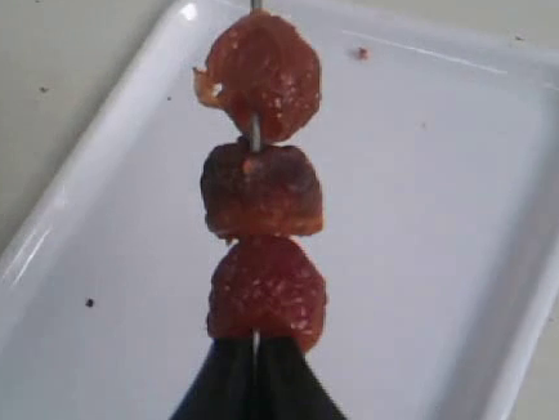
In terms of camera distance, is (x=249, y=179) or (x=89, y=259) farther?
(x=89, y=259)

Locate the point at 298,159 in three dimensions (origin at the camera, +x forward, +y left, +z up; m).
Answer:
(0.125, -0.004, 0.010)

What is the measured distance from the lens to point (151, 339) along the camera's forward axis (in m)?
0.238

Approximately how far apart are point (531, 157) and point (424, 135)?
0.038 metres

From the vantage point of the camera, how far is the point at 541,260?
0.216 metres

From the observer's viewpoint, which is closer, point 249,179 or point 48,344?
point 249,179

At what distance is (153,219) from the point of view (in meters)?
0.260

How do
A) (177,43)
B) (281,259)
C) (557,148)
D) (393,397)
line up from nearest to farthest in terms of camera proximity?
(281,259), (393,397), (557,148), (177,43)

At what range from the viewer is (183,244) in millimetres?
252

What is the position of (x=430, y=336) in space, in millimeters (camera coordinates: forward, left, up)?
(216, -51, -43)

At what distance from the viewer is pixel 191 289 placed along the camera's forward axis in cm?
24.3

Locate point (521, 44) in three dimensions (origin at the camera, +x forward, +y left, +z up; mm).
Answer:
(249, -92, 63)

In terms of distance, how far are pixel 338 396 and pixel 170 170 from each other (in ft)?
0.380

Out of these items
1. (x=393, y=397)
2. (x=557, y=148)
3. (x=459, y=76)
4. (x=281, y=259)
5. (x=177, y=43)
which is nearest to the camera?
(x=281, y=259)

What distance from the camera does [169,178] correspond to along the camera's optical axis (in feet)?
0.873

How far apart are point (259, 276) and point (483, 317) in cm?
12.5

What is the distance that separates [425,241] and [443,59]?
3.06 inches

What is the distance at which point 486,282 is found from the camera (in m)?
0.220

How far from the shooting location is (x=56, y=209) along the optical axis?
0.267 m

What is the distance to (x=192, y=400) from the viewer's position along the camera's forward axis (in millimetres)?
93

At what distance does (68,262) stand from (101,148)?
52mm

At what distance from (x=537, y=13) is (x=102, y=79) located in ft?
0.630

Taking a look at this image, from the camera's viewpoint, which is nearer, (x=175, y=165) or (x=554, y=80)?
(x=554, y=80)
